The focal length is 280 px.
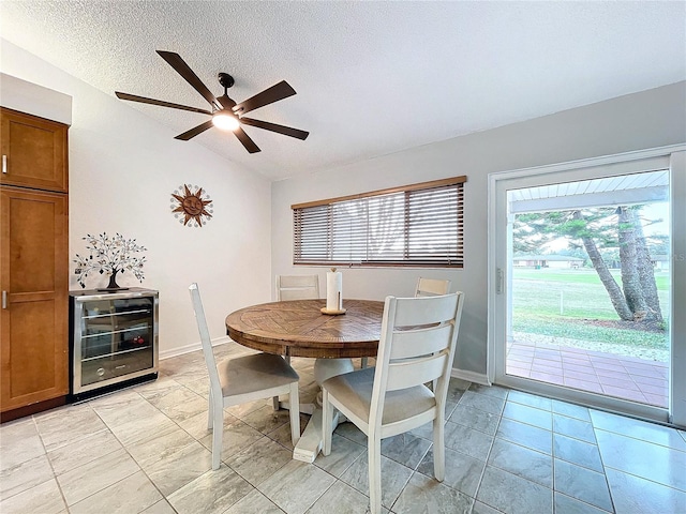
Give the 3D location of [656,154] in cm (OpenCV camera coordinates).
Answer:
(223, -73, 200)

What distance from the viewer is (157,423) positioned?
1.99 metres

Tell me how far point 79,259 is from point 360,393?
300cm

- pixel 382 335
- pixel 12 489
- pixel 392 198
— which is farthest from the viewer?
pixel 392 198

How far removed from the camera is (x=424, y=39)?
1.82 m

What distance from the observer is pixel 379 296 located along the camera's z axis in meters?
3.37

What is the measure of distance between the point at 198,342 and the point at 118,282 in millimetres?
1175

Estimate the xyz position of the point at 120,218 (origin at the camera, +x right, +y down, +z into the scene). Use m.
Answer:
(-2.36, -0.40, 2.98)

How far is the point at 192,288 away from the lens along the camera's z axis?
154 cm

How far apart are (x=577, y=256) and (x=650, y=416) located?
123 cm

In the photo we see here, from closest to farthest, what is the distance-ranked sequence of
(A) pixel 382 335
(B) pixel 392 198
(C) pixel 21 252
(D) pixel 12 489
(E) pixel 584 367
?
1. (A) pixel 382 335
2. (D) pixel 12 489
3. (C) pixel 21 252
4. (E) pixel 584 367
5. (B) pixel 392 198

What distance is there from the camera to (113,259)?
9.50 ft

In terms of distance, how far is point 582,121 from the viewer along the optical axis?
222 centimetres

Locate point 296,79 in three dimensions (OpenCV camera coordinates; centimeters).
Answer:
(-39, -147, 233)

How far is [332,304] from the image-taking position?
2020 mm

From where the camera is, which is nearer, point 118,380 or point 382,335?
point 382,335

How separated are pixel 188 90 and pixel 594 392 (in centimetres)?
441

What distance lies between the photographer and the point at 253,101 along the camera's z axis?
1.92 metres

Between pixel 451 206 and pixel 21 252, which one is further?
pixel 451 206

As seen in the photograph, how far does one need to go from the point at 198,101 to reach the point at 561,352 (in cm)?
417

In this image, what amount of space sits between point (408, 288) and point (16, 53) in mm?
4184

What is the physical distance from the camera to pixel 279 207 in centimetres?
440

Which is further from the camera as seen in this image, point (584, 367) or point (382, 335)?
point (584, 367)
